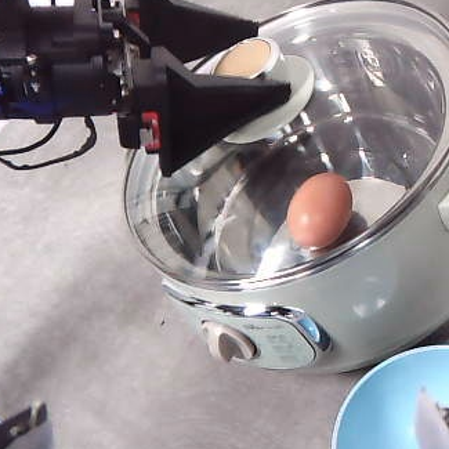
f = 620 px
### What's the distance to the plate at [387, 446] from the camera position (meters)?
about 0.381 m

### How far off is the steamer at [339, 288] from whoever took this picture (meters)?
about 0.339 m

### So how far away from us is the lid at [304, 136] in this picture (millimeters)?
about 469 mm

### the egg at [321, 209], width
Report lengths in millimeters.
about 41 mm

